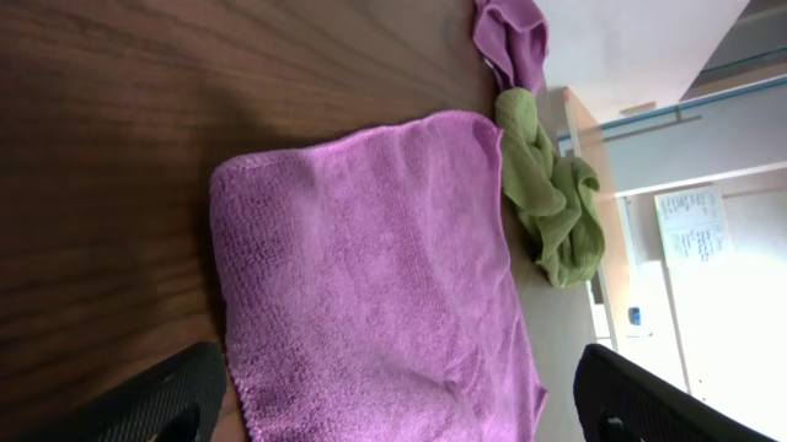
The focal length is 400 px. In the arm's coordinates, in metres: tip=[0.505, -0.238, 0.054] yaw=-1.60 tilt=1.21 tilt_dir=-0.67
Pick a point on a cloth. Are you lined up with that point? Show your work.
Cloth: at (378, 345)
Where the gripper would land if it went straight down: (237, 365)
Error right in the image ≈ 0.078 m
Error up in the image ≈ 0.013 m
Image right, in the arm's axes = (cos(yaw), sin(yaw)) = (cos(-1.60), sin(-1.60)) = (-0.029, -1.000)
Image up, in the arm's axes = (-sin(yaw), cos(yaw)) = (1.000, -0.029)
Move = error right × image right + error up × image up = 0.078 × (-0.029, -1.000) + 0.013 × (1.000, -0.029) = (0.011, -0.078) m
Goal = tip + move = (0.505, -0.238) + (0.011, -0.078) = (0.516, -0.316) m
Length of the move = √(0.011² + (-0.078)²) = 0.079 m
Lined up (within 0.02 m)? 0.079 ≥ 0.02, so no
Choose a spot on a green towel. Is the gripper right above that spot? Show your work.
Green towel: at (536, 189)
Where the gripper would land if it went straight down: (237, 365)
Error right in the image ≈ 0.300 m
Error up in the image ≈ 0.184 m
Image right, in the arm's axes = (cos(yaw), sin(yaw)) = (cos(-1.60), sin(-1.60)) = (-0.029, -1.000)
Image up, in the arm's axes = (-sin(yaw), cos(yaw)) = (1.000, -0.029)
Move = error right × image right + error up × image up = 0.300 × (-0.029, -1.000) + 0.184 × (1.000, -0.029) = (0.175, -0.305) m
Goal = tip + move = (0.505, -0.238) + (0.175, -0.305) = (0.680, -0.543) m
Length of the move = √(0.175² + (-0.305)²) = 0.352 m
Lined up (within 0.02 m)? 0.352 ≥ 0.02, so no
